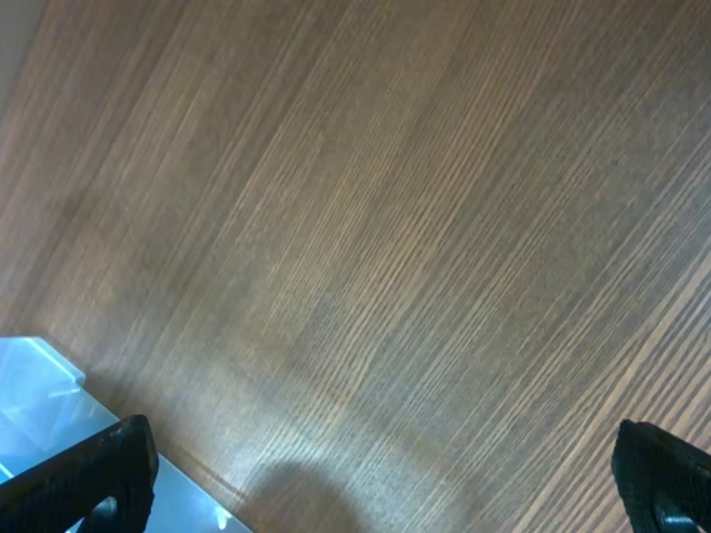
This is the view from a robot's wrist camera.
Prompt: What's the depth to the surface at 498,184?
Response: 10.5 inches

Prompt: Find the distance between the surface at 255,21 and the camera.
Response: 13.0 inches

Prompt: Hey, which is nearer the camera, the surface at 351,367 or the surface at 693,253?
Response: The surface at 693,253

